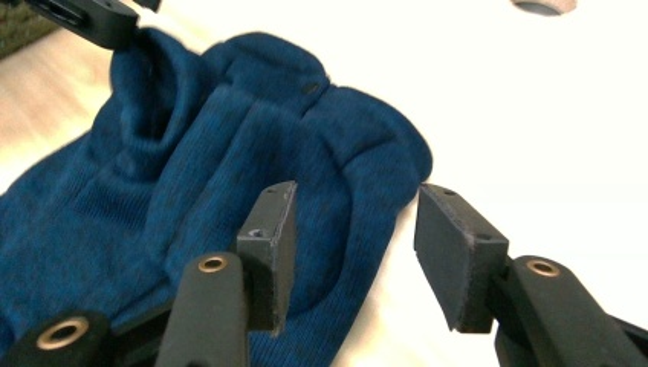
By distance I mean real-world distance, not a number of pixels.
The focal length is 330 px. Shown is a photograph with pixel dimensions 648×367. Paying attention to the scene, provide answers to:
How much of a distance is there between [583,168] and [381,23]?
16.5 cm

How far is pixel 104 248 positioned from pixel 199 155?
0.070 metres

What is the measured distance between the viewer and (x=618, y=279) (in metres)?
0.149

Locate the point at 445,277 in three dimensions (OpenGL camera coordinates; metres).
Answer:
(0.029, -0.023, -0.080)

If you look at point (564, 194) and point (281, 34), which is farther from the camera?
point (281, 34)

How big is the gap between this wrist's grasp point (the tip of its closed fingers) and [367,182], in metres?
0.050

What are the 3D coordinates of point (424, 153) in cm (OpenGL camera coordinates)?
(5.4, 1.6, -17.9)

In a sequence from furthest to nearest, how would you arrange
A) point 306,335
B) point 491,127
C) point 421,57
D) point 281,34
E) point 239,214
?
1. point 281,34
2. point 421,57
3. point 491,127
4. point 239,214
5. point 306,335

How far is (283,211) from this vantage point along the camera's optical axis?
3.26 inches

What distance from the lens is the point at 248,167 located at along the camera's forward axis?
5.81 inches

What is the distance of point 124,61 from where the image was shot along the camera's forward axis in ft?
0.575

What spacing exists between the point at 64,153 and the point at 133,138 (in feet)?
0.220

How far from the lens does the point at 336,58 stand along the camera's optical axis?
0.236 m

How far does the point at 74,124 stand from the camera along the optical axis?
0.748 ft

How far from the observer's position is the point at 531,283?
0.060m

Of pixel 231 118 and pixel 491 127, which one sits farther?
pixel 491 127

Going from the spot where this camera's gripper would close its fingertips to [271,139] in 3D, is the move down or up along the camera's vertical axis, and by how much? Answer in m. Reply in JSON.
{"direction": "up", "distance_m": 0.027}

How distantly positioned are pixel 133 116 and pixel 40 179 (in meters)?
0.075

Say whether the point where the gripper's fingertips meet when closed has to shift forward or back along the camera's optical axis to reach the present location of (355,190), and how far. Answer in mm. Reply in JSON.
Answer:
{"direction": "forward", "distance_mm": 46}

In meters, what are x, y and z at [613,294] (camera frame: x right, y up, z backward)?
(0.128, -0.049, -0.146)

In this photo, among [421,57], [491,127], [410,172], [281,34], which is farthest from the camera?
[281,34]

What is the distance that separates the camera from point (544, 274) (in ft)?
0.206

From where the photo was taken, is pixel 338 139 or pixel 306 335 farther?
pixel 338 139

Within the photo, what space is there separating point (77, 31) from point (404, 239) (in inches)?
7.40

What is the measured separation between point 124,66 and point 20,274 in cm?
11.6

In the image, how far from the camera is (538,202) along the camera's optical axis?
0.170m

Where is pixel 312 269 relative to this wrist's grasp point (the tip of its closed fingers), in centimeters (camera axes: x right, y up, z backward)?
(-1.3, -2.7, -1.6)
